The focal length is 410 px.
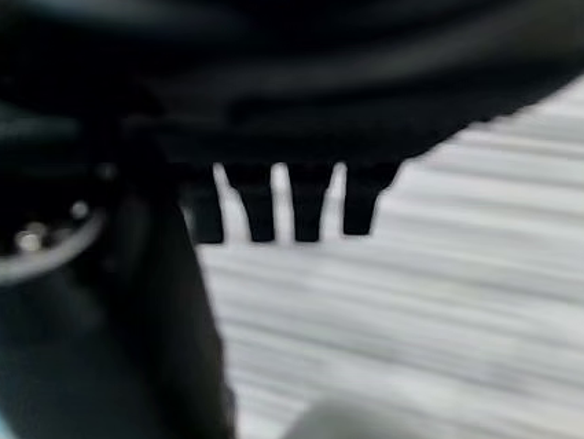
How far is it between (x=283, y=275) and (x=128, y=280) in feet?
1.838

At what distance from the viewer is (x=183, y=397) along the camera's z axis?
0.079 meters

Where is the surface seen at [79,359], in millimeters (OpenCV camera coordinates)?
(-32, 21, 63)

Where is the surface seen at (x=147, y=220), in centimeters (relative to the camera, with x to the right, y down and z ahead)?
(-2.3, 0.0, 6.7)

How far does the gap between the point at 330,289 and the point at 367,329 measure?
0.077 meters

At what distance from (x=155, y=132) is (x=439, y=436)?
54.4 centimetres

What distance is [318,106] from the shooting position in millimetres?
60

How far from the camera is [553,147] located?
59.1 cm

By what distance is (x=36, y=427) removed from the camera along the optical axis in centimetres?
6.8

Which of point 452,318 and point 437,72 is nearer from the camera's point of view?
point 437,72

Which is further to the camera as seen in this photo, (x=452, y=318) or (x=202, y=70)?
(x=452, y=318)

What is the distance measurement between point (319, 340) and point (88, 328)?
0.536m

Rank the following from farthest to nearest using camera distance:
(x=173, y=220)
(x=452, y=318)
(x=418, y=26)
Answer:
(x=452, y=318) → (x=173, y=220) → (x=418, y=26)

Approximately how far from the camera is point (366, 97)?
0.059m

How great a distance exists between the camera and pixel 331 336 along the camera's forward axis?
567mm

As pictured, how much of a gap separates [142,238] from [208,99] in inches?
0.97

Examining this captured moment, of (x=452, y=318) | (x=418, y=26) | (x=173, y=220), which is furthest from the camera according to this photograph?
(x=452, y=318)

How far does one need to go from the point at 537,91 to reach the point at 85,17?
62mm

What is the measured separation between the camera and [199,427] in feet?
0.276

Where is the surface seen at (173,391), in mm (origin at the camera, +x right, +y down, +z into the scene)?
(-22, 32, 76)

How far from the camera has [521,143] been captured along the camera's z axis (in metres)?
0.605

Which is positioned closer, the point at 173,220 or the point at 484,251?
the point at 173,220

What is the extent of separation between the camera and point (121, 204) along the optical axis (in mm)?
62
